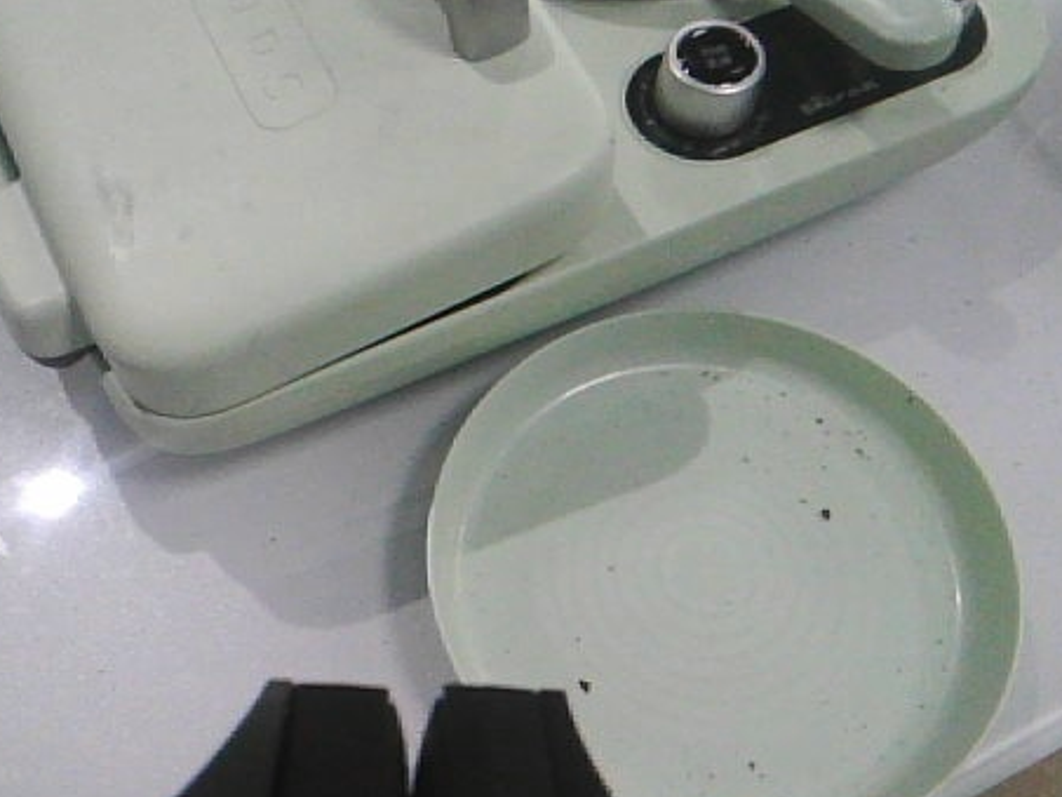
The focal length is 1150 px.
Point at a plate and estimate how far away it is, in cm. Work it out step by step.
Pixel: (706, 525)
Edge pixels: (506, 380), (956, 765)
Apparent size = sqrt((956 - 506)^2 + (765 - 380)^2) = 592 px
Real size ≈ 18.2 cm
Distance from the camera = focal length * real size / apparent size = 1150 * 18.2 / 592 = 35.4 cm
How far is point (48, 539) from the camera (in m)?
0.39
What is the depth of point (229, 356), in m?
0.32
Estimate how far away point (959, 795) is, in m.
0.36
